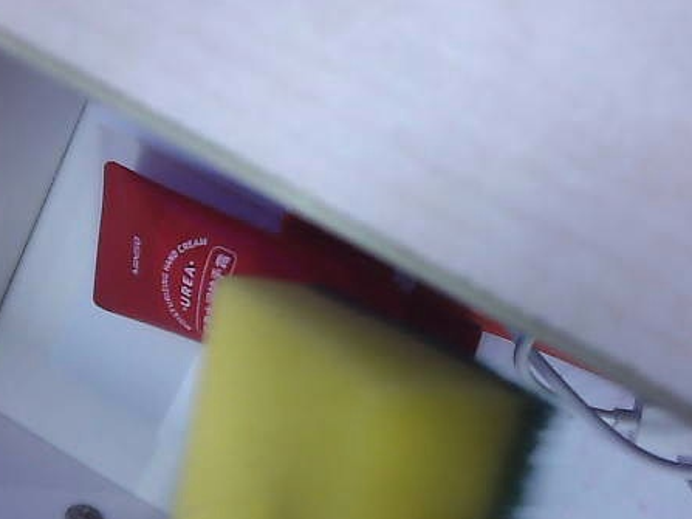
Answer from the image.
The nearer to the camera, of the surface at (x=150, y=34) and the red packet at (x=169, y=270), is the surface at (x=150, y=34).
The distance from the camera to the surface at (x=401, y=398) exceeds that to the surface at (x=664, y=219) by 3 centimeters.
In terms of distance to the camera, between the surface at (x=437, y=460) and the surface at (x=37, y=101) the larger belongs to the surface at (x=37, y=101).
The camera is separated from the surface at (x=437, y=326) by 20 centimeters.
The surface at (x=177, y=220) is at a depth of 21 centimeters.
